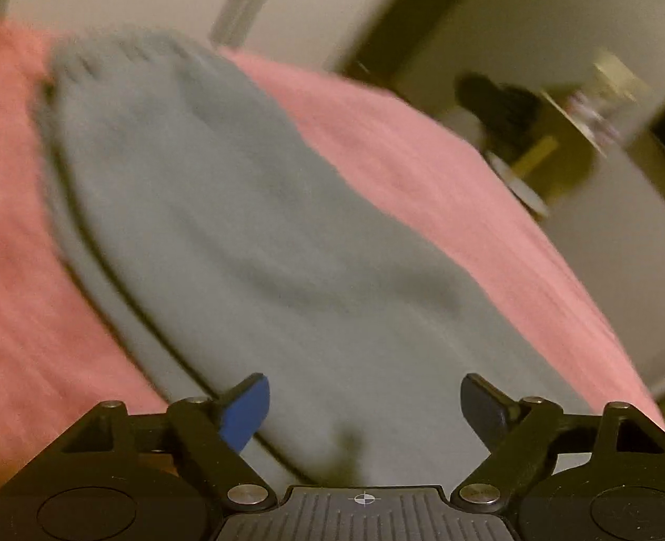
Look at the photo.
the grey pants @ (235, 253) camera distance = 23.1 centimetres.
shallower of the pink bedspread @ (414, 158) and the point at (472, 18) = The pink bedspread @ (414, 158).
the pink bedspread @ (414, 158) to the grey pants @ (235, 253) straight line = 38.0 centimetres.
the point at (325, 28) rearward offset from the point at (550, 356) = 85.4 centimetres.
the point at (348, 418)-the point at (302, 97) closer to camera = The point at (348, 418).
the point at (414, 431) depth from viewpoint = 20.4 centimetres.
